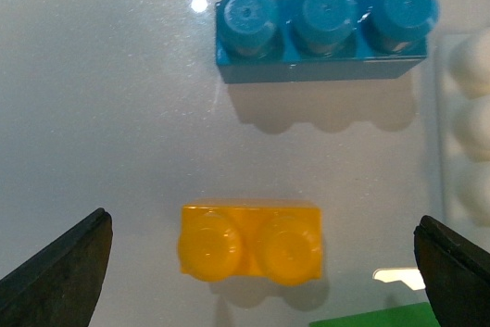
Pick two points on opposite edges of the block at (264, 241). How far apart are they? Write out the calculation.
Real size ≈ 5.5 cm
Edge pixels: (179, 239), (321, 243)
Size in the image = √((321 − 179)² + (243 − 239)²) = 142 px
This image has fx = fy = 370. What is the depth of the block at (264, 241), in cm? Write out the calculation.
Depth = focal length × real size / size in the image = 370 × 5.5 / 142 = 14.3 cm
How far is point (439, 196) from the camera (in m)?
0.194
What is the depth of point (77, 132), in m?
0.216
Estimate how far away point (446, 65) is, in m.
0.190
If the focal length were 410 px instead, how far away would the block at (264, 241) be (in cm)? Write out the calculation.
Depth = focal length × real size / size in the image = 410 × 5.5 / 142 = 15.9 cm
